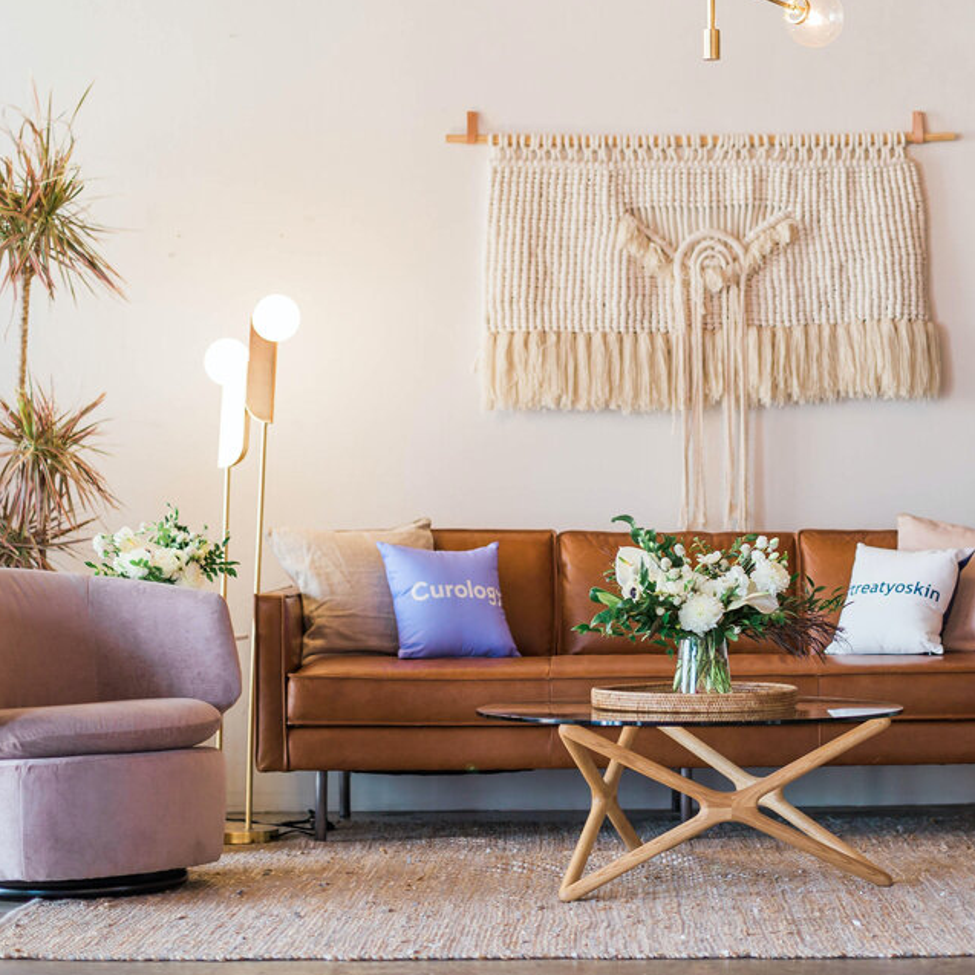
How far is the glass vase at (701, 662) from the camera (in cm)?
367.6
